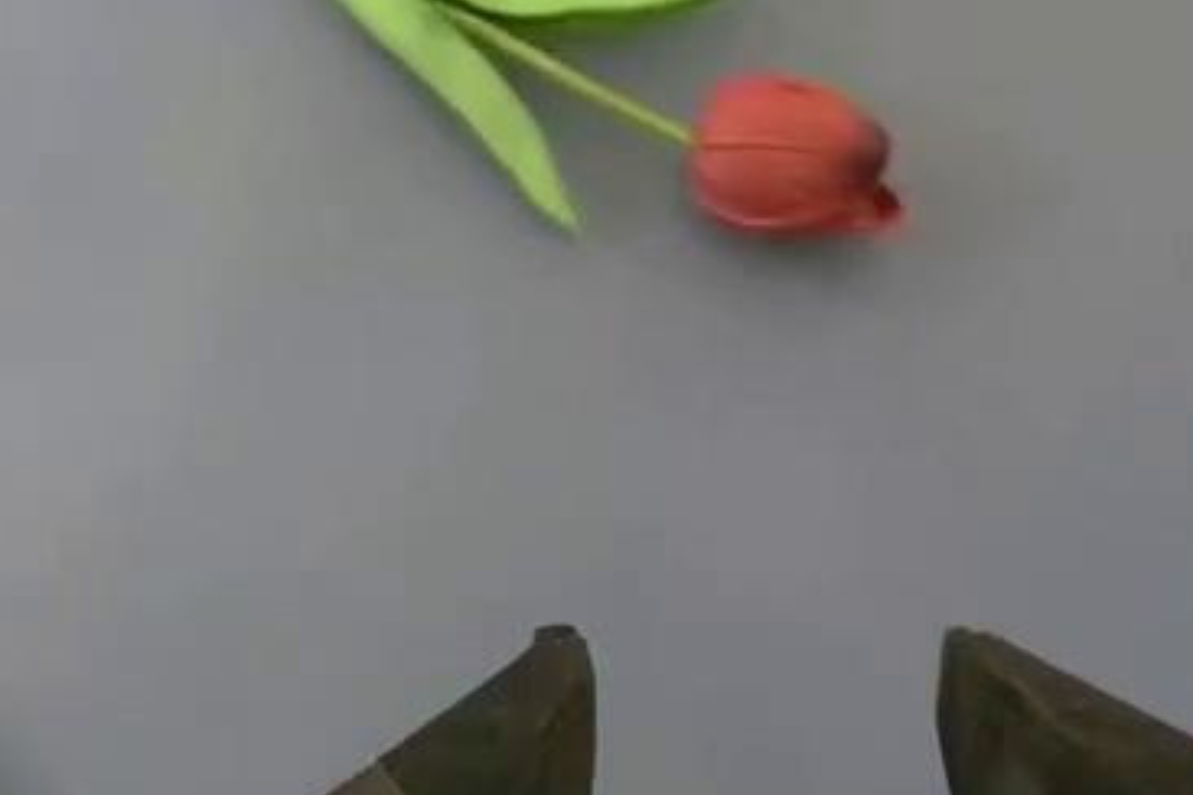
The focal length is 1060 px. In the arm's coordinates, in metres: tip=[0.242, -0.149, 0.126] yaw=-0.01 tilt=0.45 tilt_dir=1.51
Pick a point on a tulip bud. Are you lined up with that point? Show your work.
Tulip bud: at (787, 154)
Where the gripper would land: (707, 630)
Error right in the image ~ 0.015 m
Error up in the image ~ 0.098 m
Image right, in the arm's axes = (cos(yaw), sin(yaw)) = (cos(-0.01), sin(-0.01)) = (1.000, -0.010)
Image up, in the arm's axes = (-sin(yaw), cos(yaw)) = (0.010, 1.000)
Move = error right * image right + error up * image up = 0.015 * (1.000, -0.010) + 0.098 * (0.010, 1.000) = (0.016, 0.098) m
Target = tip + move = (0.242, -0.149) + (0.016, 0.098) = (0.258, -0.051) m
Distance to move = sqrt(0.016**2 + 0.098**2) = 0.099 m
Lined up (within 0.02 m)? 0.099 >= 0.02, so no
